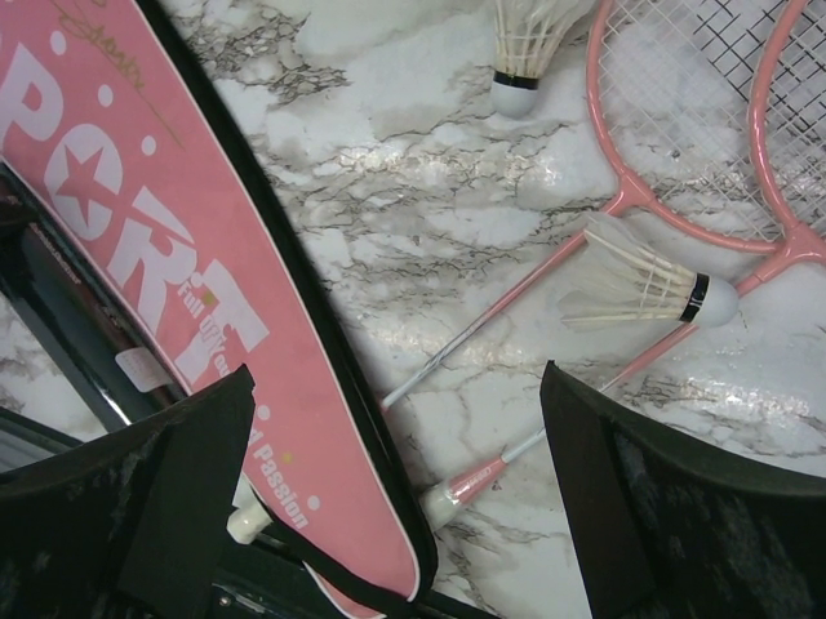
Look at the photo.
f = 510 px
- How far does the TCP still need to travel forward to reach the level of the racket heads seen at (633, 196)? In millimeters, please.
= 147
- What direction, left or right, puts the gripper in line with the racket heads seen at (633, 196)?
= right
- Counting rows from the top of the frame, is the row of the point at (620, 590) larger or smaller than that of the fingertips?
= larger
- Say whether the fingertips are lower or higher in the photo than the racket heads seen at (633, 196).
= lower
